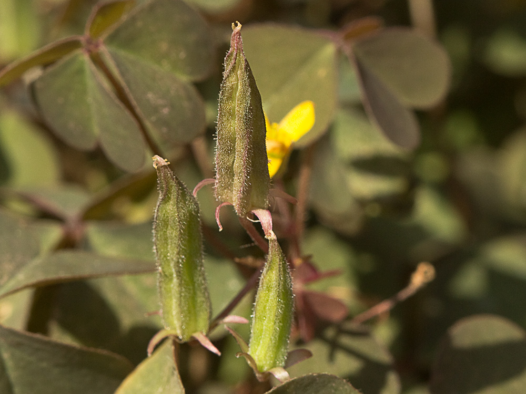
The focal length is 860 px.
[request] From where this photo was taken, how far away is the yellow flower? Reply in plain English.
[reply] From where the picture was taken, the yellow flower is about 6.6 cm away.
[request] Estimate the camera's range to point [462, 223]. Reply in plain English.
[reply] Point [462, 223] has a depth from the camera of 9.8 cm.
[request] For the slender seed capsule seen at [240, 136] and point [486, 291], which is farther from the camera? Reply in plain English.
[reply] Ranking the slender seed capsule seen at [240, 136] and point [486, 291] by depth, the farther comes out as point [486, 291].
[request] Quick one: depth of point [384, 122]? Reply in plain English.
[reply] From where the picture was taken, point [384, 122] is about 7.2 cm away.
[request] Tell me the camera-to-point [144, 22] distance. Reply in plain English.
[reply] From the lens, point [144, 22] is about 7.0 cm away.
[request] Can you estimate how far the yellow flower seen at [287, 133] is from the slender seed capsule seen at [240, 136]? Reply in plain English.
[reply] Straight-line distance, the slender seed capsule seen at [240, 136] to the yellow flower seen at [287, 133]: 1.2 cm.
